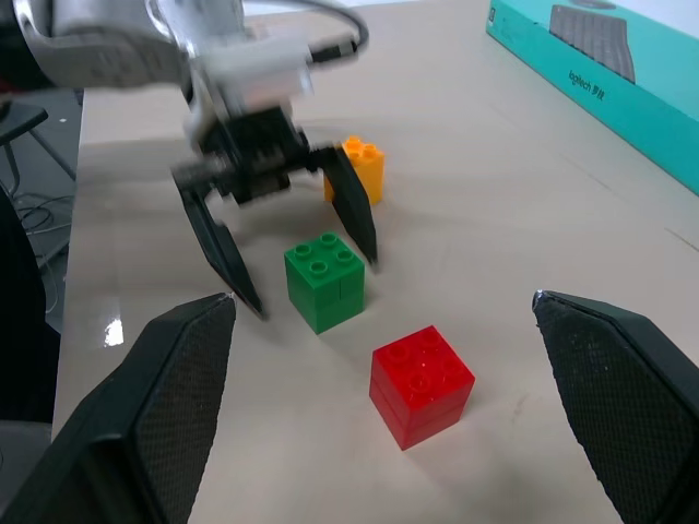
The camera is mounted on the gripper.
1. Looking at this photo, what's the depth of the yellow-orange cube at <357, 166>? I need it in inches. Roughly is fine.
11 inches.
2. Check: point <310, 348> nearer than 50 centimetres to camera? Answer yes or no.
Yes.
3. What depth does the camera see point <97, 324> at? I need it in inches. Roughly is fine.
9 inches.
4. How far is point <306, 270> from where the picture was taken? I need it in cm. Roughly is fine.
21 centimetres.
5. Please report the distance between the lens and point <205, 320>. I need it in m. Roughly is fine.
0.08 metres.
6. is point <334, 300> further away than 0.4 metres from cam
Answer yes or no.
No.
